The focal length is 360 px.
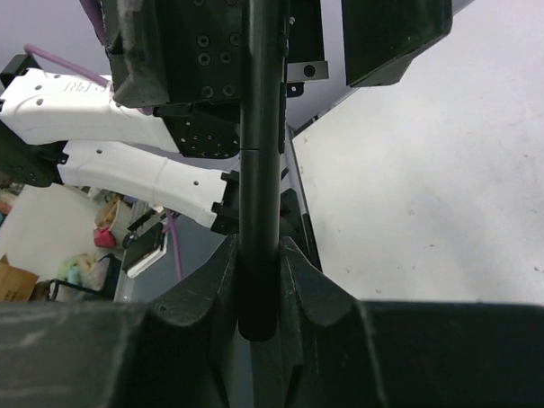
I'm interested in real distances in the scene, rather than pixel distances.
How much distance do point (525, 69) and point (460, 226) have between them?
0.214 meters

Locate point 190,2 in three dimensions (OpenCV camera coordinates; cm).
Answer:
(-3.7, -9.1, 15.6)

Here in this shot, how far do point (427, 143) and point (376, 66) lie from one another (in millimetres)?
379

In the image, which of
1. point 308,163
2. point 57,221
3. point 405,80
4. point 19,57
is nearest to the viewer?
point 19,57

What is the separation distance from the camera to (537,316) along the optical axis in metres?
0.034

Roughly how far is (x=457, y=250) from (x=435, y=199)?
0.236ft

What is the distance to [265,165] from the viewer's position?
10.4 centimetres

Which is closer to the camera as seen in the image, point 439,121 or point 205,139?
point 205,139

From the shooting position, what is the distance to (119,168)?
42.0cm

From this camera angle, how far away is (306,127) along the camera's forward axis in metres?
0.712

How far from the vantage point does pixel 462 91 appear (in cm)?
47.2

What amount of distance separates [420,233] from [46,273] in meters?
2.705

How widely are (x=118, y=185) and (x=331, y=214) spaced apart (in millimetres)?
294

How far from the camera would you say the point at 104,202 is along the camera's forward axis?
3146 mm

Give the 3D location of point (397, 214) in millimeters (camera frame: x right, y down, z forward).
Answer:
(158, 13, 447)

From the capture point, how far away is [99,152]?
16.36 inches

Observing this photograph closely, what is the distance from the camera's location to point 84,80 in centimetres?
32.8

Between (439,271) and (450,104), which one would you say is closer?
(439,271)

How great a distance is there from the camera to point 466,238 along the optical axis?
1.232 ft

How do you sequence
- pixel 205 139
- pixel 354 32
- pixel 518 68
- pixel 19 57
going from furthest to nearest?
pixel 518 68
pixel 19 57
pixel 205 139
pixel 354 32

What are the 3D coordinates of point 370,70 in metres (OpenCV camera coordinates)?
(0.037, -0.051, 0.134)

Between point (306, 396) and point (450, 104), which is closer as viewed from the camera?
point (306, 396)

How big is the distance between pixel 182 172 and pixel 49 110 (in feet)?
0.540
